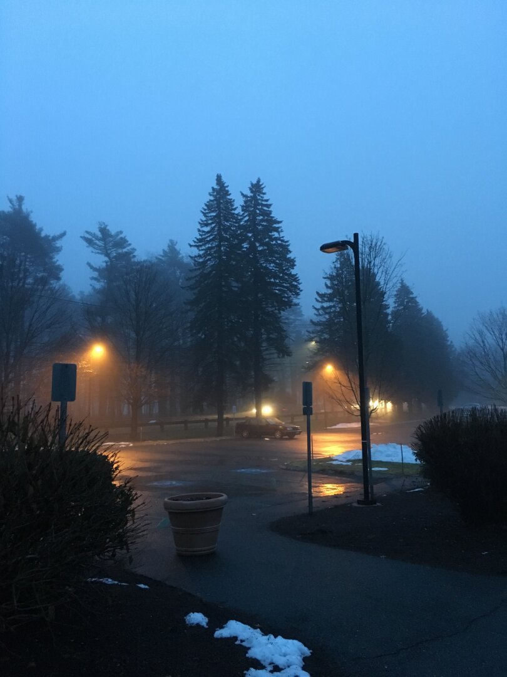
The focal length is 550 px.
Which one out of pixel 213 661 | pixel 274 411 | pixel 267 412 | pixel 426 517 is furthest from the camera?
pixel 274 411

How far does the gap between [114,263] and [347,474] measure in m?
49.3

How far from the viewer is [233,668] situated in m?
3.91

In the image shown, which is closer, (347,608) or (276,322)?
(347,608)

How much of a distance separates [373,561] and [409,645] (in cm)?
254

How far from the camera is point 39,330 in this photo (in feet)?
91.7

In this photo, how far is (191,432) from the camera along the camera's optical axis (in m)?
43.6

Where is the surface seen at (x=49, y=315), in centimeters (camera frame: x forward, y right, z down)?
(3127, -1149, -129)

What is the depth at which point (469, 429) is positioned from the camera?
7930 mm

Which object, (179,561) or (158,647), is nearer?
(158,647)

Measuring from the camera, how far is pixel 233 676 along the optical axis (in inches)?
149

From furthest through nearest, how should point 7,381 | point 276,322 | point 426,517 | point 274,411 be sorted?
point 274,411, point 276,322, point 7,381, point 426,517

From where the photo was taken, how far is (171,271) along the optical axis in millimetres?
70500

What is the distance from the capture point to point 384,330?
18.1m

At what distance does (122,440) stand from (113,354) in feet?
22.0

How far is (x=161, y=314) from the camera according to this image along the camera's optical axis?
41000mm

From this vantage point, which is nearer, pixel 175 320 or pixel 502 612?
pixel 502 612

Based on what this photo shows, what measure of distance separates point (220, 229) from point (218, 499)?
38.1 m

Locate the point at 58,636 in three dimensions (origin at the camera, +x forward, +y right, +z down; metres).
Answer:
(3.91, -1.38, 2.10)

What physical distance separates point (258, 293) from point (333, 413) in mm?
24039

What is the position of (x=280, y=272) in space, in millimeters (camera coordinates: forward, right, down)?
(45406, 2230, -5408)

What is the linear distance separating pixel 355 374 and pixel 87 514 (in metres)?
13.2

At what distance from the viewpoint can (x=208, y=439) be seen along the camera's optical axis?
37.7 m
